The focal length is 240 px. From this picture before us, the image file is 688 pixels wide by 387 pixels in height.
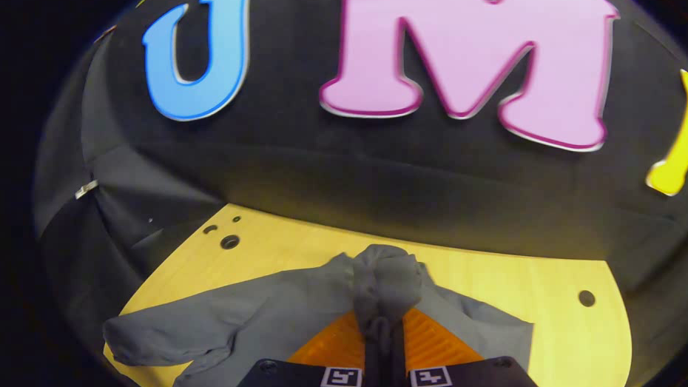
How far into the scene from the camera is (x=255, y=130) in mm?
362

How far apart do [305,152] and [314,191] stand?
108 millimetres

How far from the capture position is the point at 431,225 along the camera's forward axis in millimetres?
427

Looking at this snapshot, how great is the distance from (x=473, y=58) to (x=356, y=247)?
45.9 cm

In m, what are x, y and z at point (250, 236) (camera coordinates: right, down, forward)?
(-0.247, 0.122, 0.576)

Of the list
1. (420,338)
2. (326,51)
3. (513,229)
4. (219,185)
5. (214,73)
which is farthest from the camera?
(219,185)

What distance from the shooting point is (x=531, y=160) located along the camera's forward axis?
24.2 cm

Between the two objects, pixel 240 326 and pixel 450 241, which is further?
pixel 450 241

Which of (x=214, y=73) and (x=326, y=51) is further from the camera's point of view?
(x=214, y=73)

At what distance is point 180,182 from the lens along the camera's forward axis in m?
0.63

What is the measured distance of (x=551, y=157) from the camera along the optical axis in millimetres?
224

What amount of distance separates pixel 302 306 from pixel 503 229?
404 mm

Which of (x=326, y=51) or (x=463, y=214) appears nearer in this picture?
(x=326, y=51)

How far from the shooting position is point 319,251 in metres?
0.51

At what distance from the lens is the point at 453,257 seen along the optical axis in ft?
1.48

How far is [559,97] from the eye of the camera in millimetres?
163

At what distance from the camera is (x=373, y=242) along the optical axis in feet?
1.71

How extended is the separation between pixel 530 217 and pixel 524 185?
0.10 m

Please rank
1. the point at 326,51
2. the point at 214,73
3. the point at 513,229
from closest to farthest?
the point at 326,51 < the point at 214,73 < the point at 513,229

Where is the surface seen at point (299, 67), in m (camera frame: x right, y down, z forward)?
(-0.062, -0.178, 0.257)

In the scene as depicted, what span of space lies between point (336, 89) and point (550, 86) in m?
0.26

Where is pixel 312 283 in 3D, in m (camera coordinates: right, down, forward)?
(-0.064, 0.191, 0.417)

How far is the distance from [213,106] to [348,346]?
0.41 meters
